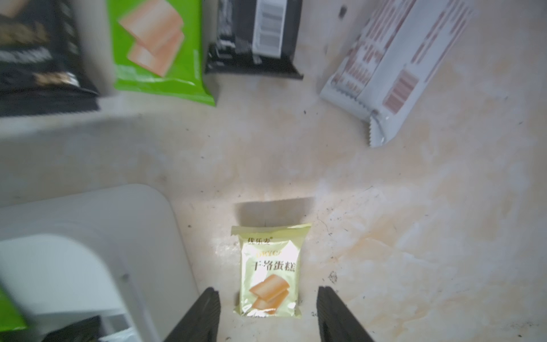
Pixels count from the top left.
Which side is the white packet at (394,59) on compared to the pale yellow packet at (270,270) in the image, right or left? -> right
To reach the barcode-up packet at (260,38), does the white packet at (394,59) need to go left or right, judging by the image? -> left
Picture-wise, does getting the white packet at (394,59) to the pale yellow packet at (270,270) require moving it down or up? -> down
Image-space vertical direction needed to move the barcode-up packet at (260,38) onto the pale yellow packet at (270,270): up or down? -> down
